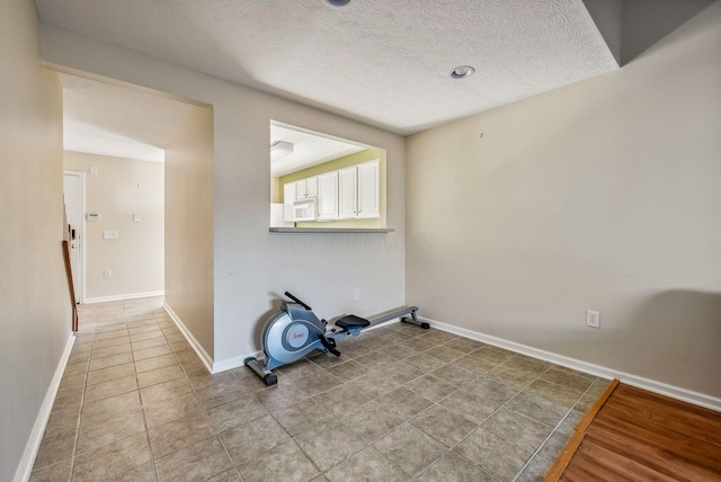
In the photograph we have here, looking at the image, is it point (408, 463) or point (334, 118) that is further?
point (334, 118)

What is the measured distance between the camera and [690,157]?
198 centimetres

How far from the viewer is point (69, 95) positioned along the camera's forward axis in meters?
2.69

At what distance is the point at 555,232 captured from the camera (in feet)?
8.56

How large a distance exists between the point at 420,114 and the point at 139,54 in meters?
2.38

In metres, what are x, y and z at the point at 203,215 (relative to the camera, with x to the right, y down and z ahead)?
(-1.37, -0.22, 2.66)

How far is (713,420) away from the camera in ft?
5.98

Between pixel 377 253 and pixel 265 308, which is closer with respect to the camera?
pixel 265 308

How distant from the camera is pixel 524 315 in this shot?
283 centimetres

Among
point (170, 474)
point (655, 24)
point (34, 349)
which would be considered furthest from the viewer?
point (655, 24)

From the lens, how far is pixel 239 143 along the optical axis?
2.53 m

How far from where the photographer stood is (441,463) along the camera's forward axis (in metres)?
1.51

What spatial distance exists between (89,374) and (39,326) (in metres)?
0.80

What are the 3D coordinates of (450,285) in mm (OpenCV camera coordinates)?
(1018, 506, 3453)

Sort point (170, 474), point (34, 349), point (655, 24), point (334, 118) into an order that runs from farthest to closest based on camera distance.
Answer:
point (334, 118)
point (655, 24)
point (34, 349)
point (170, 474)

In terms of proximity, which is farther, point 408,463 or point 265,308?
point 265,308

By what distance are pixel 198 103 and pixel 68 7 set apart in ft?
2.64

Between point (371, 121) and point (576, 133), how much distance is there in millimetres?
1910

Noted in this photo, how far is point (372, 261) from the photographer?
363 cm

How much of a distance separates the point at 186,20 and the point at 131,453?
239 cm

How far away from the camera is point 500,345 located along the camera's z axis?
299 centimetres

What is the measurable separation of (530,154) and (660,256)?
122 cm

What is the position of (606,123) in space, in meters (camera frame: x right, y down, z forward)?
(1.87, -0.89, 2.31)
